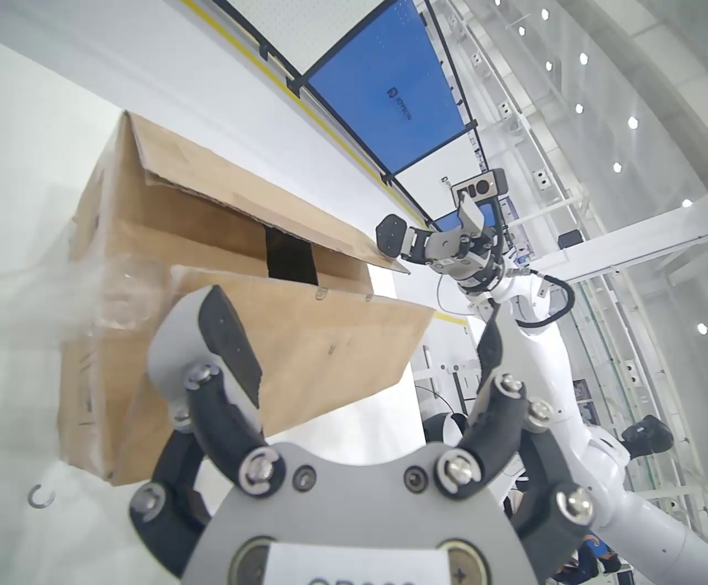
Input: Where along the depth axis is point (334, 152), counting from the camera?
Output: About 2.41 metres from the camera.
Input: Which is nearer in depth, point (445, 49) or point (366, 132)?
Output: Point (445, 49), it seems.
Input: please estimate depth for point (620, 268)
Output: Somewhere near 5.71 metres.
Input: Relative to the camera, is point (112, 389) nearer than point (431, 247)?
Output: Yep.
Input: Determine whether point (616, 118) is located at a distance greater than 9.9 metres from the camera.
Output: Nope.
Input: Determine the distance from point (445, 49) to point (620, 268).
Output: Best guess: 6.61 metres.
